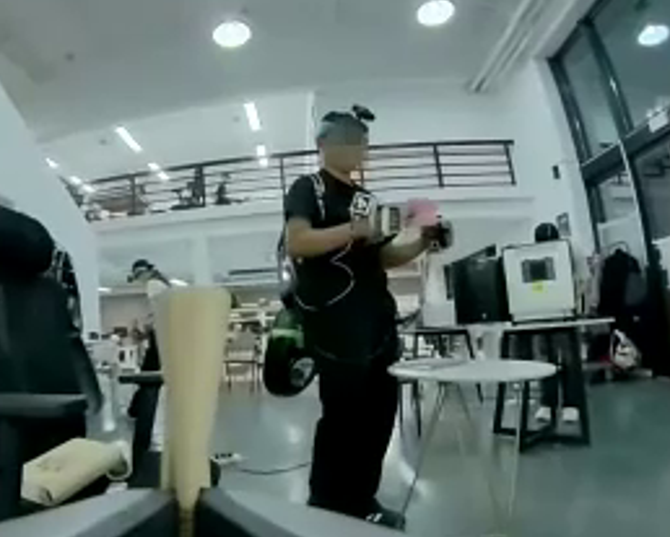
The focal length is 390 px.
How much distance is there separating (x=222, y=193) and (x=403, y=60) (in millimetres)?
3473

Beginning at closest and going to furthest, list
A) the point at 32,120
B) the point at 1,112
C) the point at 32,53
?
the point at 1,112 → the point at 32,53 → the point at 32,120

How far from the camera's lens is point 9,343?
2.474ft

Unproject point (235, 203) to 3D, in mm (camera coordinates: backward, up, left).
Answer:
(-5374, 930, 1357)

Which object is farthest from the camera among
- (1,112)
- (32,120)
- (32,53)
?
(32,120)

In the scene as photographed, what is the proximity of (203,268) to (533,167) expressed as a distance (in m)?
4.774

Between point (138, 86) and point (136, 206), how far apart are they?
6.405 feet

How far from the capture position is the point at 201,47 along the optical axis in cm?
510.9

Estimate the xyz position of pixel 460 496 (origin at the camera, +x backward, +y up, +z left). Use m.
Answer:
(-1.697, -1.010, -0.631)

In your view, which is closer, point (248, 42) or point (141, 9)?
point (141, 9)

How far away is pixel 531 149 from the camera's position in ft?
18.185

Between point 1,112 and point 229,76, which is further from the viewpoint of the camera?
point 229,76

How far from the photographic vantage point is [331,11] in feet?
16.669

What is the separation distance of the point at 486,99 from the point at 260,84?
345.6 centimetres

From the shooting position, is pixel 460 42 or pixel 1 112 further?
pixel 460 42

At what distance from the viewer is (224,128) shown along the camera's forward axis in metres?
6.086

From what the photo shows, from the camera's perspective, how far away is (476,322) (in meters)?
2.825

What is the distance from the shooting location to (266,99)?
6.094 meters

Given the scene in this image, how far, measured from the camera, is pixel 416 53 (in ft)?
19.363

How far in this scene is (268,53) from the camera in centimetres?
547.0

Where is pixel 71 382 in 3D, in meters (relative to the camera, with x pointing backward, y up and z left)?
(-0.918, -0.330, 0.741)

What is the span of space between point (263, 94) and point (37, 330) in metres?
5.901

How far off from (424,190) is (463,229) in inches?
30.14
